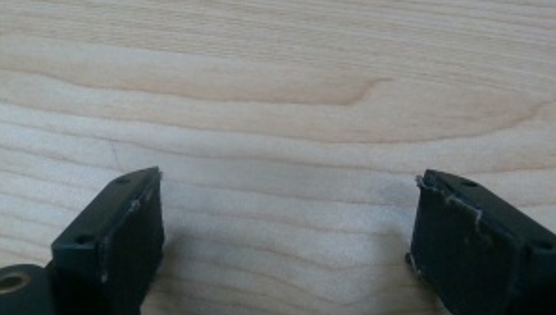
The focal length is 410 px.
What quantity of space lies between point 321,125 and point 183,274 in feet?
0.207

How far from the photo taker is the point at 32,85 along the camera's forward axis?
0.133 meters

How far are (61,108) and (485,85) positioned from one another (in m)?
0.144

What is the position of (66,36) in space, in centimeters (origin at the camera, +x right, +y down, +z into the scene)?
(-7.7, -4.4, 14.6)

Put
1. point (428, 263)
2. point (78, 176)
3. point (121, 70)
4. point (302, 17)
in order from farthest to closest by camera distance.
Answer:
point (302, 17), point (121, 70), point (78, 176), point (428, 263)

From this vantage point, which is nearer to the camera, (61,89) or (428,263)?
(428,263)

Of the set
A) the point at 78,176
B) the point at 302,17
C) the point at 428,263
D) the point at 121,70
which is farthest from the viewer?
the point at 302,17

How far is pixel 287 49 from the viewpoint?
15.1cm

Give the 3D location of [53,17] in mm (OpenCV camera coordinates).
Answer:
(-85, -53, 151)

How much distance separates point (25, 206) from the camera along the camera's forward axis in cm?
11.0

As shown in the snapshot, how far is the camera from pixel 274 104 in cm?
13.6

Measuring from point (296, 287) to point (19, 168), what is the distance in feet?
0.288

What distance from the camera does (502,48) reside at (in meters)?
0.160

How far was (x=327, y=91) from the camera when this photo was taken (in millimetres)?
141

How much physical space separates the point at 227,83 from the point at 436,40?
8.1 cm

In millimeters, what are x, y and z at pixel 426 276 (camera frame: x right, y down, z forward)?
(36, 29, 99)

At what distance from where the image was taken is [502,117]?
14.2 cm

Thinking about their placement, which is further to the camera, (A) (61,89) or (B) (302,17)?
(B) (302,17)

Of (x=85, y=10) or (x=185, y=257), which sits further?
(x=85, y=10)

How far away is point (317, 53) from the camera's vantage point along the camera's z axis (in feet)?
0.494

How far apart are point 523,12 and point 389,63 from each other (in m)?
0.065

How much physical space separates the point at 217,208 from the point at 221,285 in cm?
2.2

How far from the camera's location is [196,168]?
0.397 ft
